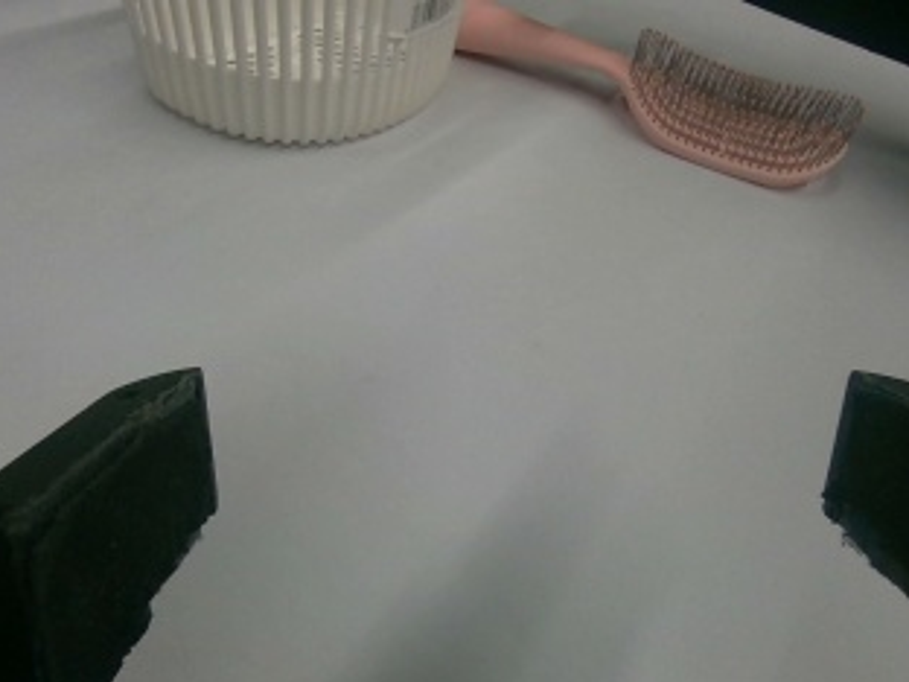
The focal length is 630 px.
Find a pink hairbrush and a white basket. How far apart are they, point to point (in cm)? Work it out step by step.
Pink hairbrush: at (761, 129), depth ~ 33.4 cm
White basket: at (327, 88), depth ~ 24.4 cm
Gap across the image ~ 21.2 cm
Depth gap = 33.4 - 24.4 = 9.0 cm
Straight-line distance = sqrt(gap across the image**2 + depth gap**2) = sqrt(21.2**2 + 9.0**2) = 23.0 cm
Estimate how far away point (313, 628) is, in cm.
14.7
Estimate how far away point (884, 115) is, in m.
0.411
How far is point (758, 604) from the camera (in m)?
0.172
